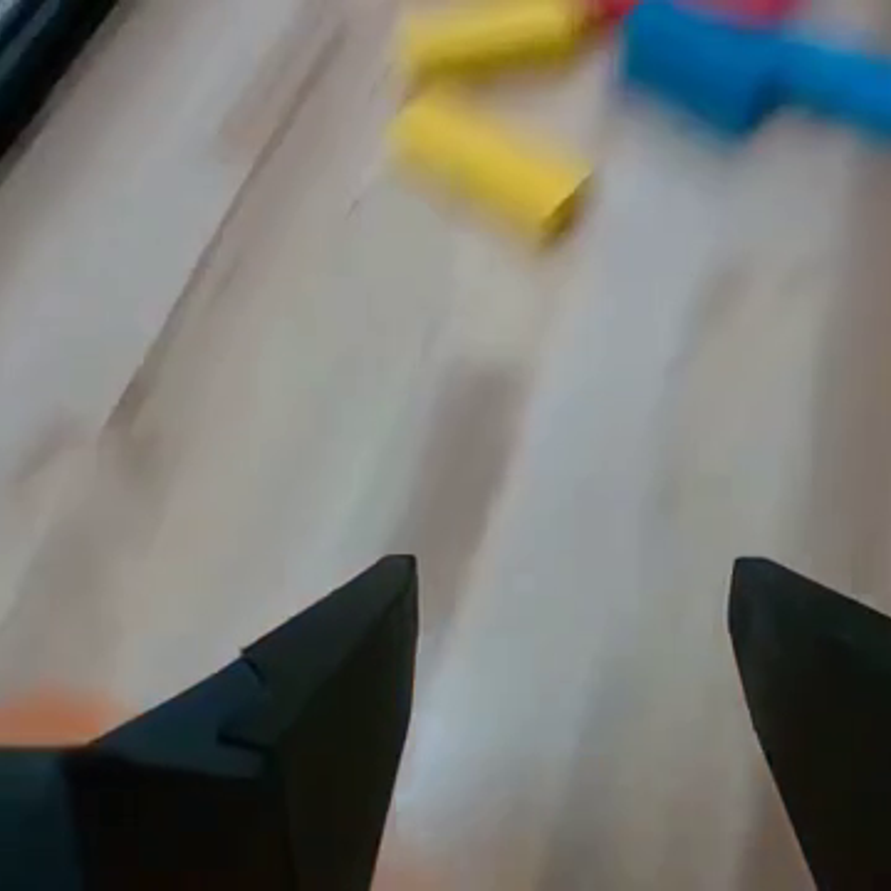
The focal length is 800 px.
> narrower than 3 inches, the yellow block @ x=508, y=172?
Yes.
> How long does the yellow block @ x=508, y=172 measure from end to end (inches)? Just the number.
3.0
> So how far away from us is the blue block @ x=701, y=60 in this picture (inches)? Just the number.
11.8
